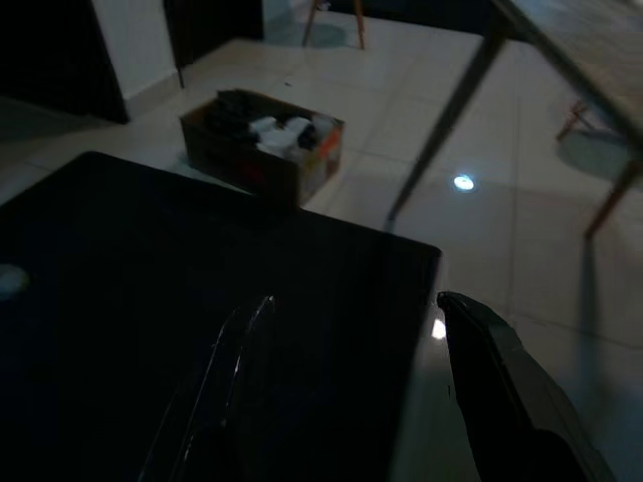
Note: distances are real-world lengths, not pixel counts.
Euclidean distance the spot at pixel [434, 279] to the spot at pixel [221, 413]: 106.6 cm
measured depth of the spot at pixel [221, 413]: 6.9 cm
camera depth of the spot at pixel [425, 402]: 86.2 cm
camera range to the spot at pixel [428, 251]: 115.8 cm
sensor-to-spot at pixel [592, 265] distance: 116.9 cm
the spot at pixel [434, 279] distance to camera: 108.3 cm
